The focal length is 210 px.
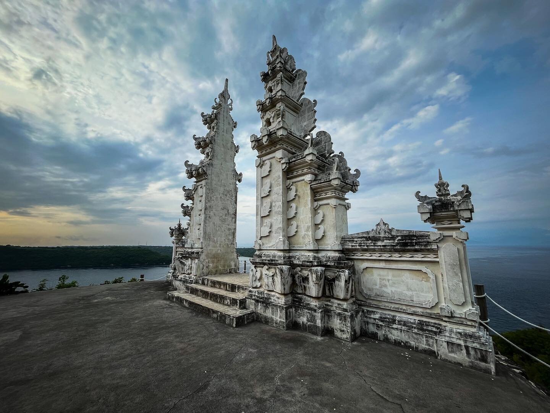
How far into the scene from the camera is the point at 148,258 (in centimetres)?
5425

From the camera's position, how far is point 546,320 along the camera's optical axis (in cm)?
929

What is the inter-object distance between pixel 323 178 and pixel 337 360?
14.4 ft

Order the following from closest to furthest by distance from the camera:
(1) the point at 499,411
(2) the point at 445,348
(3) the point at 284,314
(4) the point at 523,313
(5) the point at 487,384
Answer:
(1) the point at 499,411 → (5) the point at 487,384 → (2) the point at 445,348 → (3) the point at 284,314 → (4) the point at 523,313

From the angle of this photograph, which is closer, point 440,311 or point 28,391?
point 28,391

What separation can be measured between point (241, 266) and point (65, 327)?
854 cm

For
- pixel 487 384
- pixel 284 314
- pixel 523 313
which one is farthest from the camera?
pixel 523 313

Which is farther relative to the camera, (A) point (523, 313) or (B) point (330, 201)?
(A) point (523, 313)

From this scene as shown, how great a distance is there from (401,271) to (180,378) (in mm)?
5042

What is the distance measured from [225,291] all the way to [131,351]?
13.1ft

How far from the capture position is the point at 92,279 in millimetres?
32531

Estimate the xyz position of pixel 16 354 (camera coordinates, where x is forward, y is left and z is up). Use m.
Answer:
(4.21, 5.26, -3.01)

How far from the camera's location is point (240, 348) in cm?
445

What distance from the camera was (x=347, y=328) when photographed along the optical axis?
4980mm

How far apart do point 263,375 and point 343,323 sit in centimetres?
244

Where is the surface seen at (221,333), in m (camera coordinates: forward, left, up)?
(5.23, 1.36, -3.21)

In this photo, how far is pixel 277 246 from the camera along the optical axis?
255 inches

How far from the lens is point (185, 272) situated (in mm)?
10570

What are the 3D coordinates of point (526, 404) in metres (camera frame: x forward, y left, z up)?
(2.95, -3.59, -2.82)

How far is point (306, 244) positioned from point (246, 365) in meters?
3.30

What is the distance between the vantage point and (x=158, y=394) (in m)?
3.00

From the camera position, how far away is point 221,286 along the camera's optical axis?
8.53 metres

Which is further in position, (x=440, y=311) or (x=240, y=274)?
(x=240, y=274)
